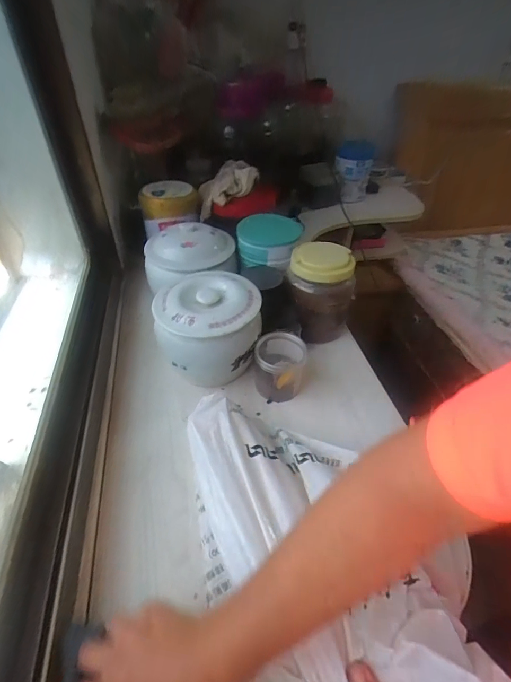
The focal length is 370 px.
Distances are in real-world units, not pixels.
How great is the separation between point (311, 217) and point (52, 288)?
0.743 m

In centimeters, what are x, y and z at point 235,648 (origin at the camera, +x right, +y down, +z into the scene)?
(-1.5, 23.6, 28.2)

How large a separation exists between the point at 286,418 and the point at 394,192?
105.2cm

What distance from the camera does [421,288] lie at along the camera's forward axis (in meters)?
1.378

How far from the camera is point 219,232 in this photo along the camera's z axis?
743 millimetres

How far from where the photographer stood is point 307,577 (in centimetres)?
27.5

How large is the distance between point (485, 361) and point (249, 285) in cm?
85.6

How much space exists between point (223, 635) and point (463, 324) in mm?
1212

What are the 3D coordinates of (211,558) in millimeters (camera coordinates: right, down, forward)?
(-53, 259, 437)

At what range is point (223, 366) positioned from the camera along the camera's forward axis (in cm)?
58.9

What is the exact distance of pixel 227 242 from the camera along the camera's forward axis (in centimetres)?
73.2

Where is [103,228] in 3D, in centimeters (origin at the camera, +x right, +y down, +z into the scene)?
(-31.1, -23.0, 75.4)

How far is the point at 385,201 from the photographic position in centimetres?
123.3

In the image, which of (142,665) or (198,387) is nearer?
(142,665)

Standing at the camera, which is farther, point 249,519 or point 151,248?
point 151,248

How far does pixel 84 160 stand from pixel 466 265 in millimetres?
1372

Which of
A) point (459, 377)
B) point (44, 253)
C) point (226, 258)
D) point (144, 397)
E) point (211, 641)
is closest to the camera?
point (211, 641)

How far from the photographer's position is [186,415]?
0.599 m

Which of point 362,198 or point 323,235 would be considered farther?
point 362,198

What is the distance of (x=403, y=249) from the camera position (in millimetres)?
1406

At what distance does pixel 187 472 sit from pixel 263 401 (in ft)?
0.569

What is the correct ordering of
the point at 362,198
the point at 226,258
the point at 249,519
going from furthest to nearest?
the point at 362,198, the point at 226,258, the point at 249,519

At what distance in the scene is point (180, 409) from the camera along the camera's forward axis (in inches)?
24.18
